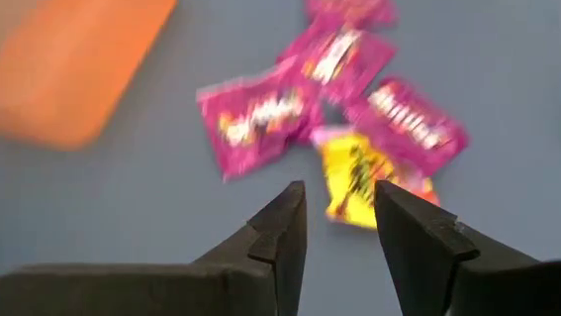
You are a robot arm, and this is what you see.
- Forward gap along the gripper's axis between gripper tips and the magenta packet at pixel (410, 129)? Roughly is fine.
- approx. 12 cm
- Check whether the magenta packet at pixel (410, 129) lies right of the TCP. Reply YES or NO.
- YES
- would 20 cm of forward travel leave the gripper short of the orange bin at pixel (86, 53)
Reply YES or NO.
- NO
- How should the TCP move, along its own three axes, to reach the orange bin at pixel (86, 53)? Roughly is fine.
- left by 14 cm, then up by 4 cm, then forward by 9 cm
